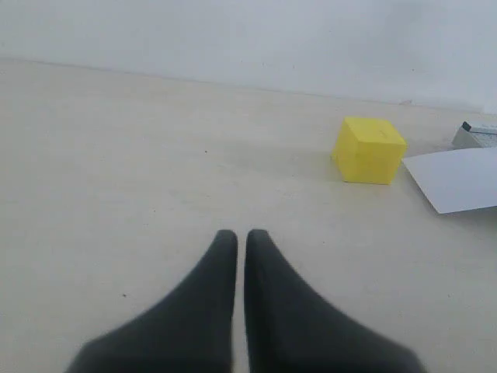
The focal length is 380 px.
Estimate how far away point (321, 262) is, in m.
0.357
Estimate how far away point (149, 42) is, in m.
0.643
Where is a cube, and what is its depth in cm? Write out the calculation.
Location: (369, 150)
Opposite edges: (333, 148), (405, 153)
Span in pixels = √((405 - 333)² + (153 - 148)²) = 72 px
Real span ≈ 9.1 cm
Depth = focal length · real span / span in pixels = 380 · 9.1 / 72 = 48.0 cm
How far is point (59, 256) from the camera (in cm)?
32.5
